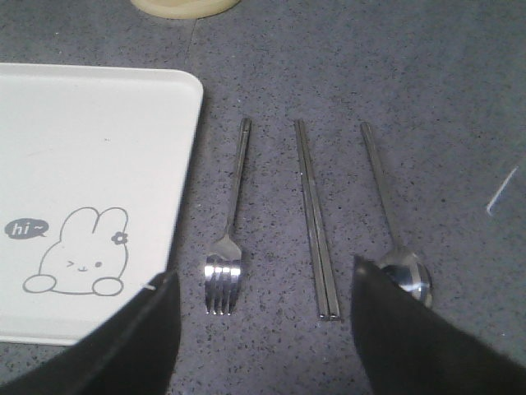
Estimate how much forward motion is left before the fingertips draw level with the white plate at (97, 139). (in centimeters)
In the gripper's forward direction, the gap from the tips to the white plate measures 25.6 centimetres.
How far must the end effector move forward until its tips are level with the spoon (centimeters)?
In the gripper's forward direction, the gap from the tips to the spoon measures 15.5 centimetres.
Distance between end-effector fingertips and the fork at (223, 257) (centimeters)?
Distance from the claw tips to the fork at (223, 257) is estimated at 17.8 centimetres.
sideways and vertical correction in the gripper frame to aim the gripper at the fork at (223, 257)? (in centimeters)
To center the fork at (223, 257) on the tool axis, the gripper moves 3.0 centimetres to the left and 7.8 centimetres down.
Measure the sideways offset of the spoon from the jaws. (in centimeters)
The horizontal offset in the image from the tool tip to the spoon is 9.6 centimetres to the right.
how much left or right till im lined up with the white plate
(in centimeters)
The off-center distance of the white plate from the gripper centerline is 15.0 centimetres to the left.
